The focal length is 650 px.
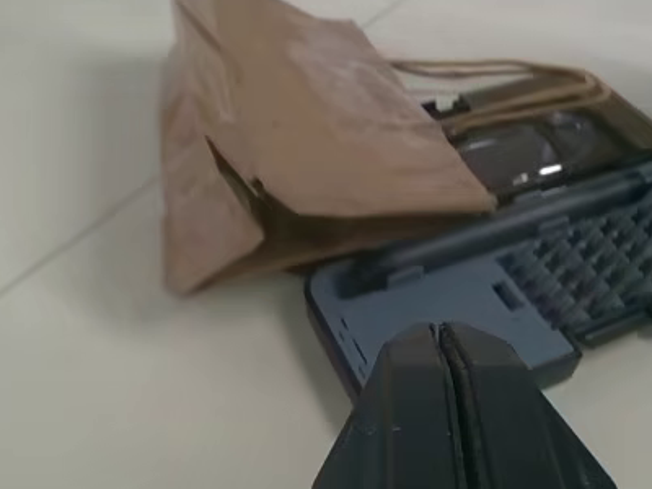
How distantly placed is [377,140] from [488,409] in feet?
0.732

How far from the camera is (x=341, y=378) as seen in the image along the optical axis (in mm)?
222

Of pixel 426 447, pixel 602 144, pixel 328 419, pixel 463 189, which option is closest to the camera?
pixel 426 447

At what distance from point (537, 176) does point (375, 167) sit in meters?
0.085

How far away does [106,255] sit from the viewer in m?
0.281

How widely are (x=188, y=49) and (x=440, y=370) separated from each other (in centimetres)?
19.0

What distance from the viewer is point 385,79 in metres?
0.333

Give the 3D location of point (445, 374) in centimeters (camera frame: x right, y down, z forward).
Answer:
(1.4, 1.5, 7.4)

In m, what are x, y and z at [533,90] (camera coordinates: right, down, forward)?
(0.114, -0.085, 0.352)

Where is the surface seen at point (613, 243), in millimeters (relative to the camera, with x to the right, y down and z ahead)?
(118, -1, 256)

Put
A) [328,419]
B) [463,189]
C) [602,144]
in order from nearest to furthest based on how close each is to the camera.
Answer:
1. [328,419]
2. [463,189]
3. [602,144]

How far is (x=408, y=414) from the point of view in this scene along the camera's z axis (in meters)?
0.067

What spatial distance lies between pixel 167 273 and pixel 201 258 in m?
0.019

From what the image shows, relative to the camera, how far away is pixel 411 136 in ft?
0.954

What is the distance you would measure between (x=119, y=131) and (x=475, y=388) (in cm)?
31.6

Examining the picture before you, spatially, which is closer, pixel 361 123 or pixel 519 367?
pixel 519 367

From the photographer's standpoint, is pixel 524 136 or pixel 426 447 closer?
pixel 426 447

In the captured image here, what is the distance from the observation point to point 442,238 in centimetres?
25.3

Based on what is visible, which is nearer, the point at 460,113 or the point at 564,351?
the point at 564,351

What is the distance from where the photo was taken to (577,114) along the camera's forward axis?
0.335 meters

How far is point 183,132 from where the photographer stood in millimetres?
323

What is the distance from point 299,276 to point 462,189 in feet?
0.245

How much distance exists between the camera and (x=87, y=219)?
0.982 ft
